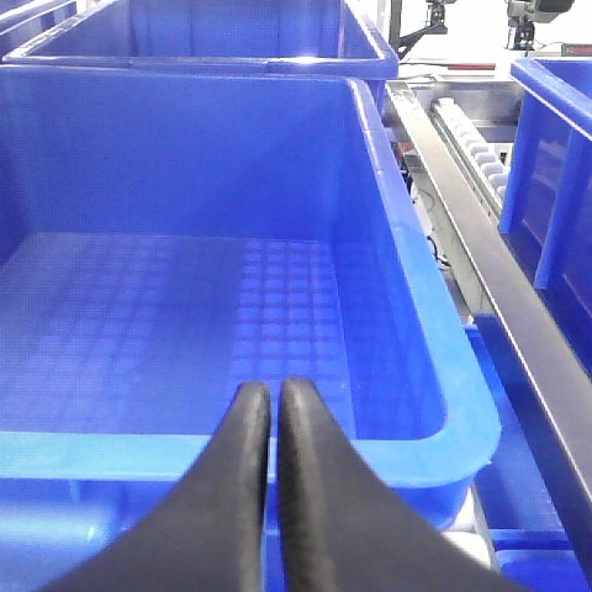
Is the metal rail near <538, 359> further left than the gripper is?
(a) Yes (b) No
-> (b) No
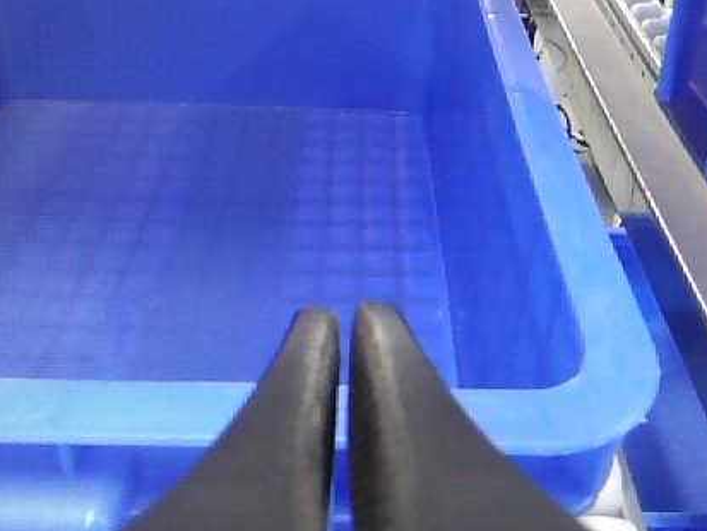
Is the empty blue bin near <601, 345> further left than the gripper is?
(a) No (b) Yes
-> (a) No
